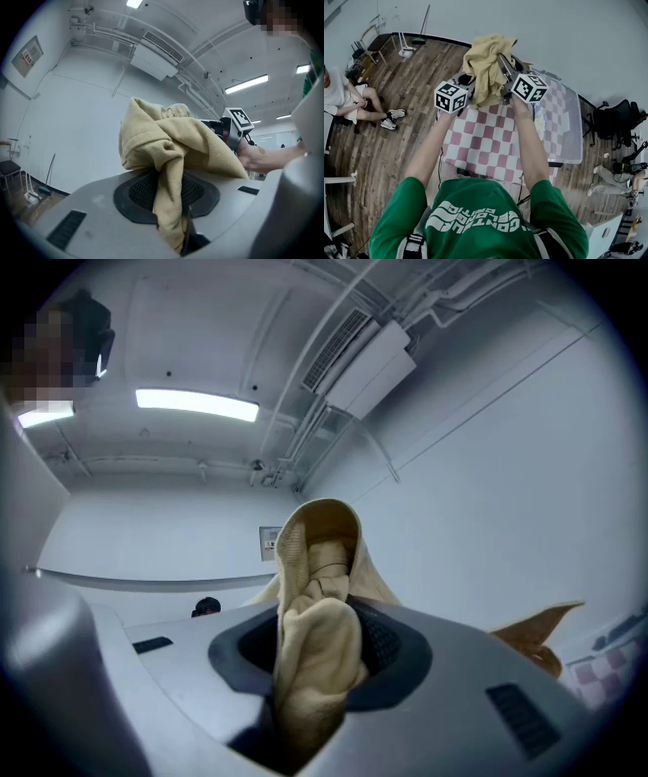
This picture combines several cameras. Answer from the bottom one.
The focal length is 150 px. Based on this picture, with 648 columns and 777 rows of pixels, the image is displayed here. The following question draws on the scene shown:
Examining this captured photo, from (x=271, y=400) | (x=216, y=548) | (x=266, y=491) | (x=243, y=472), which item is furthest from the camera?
(x=266, y=491)

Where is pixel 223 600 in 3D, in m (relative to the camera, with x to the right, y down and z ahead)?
(-1.343, 1.079, 1.740)

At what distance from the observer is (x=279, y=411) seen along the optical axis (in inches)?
64.04

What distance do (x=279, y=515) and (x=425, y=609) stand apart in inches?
95.22

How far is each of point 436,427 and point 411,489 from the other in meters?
0.629

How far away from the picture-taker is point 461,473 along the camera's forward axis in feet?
3.086

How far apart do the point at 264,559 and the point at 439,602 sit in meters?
2.214

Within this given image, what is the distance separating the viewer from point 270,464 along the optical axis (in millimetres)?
2327

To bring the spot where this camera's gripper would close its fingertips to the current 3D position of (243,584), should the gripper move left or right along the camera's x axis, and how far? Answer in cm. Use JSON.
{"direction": "left", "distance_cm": 112.7}

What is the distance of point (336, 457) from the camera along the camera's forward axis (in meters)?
2.196

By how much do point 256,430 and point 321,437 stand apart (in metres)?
0.938

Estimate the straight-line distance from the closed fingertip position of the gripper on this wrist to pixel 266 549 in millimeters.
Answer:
2364

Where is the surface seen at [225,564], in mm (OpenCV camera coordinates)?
(-1345, 603, 1862)

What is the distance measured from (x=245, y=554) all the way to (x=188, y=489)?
136.2 centimetres

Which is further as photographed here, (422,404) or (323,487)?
(323,487)

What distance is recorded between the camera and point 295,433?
1913mm

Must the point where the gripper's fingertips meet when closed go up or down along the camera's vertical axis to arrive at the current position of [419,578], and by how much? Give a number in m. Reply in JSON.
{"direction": "down", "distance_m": 0.472}

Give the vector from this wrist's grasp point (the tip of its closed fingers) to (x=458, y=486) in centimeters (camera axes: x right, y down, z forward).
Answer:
(108.8, -33.4, 85.6)

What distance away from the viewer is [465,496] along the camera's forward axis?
3.037 feet

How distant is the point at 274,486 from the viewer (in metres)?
2.739

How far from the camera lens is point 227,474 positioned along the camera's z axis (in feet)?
7.464

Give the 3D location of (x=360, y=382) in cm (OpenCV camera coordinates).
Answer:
(35.1, -132.6, 113.3)

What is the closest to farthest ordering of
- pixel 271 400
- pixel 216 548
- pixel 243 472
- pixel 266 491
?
pixel 271 400 → pixel 216 548 → pixel 243 472 → pixel 266 491

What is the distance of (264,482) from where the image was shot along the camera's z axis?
2583 millimetres

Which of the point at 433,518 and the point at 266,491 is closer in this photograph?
the point at 433,518

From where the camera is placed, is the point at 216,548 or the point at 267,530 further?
the point at 267,530

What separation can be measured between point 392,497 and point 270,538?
6.120 ft
